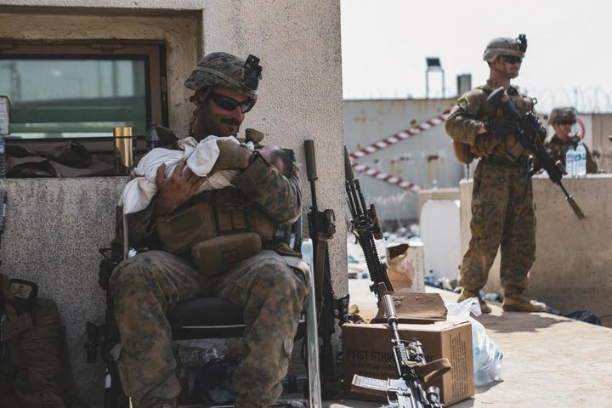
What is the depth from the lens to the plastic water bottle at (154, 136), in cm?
403.5
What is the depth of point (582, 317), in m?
6.398
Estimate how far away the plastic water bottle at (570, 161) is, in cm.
879.7
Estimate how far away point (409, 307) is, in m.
4.059
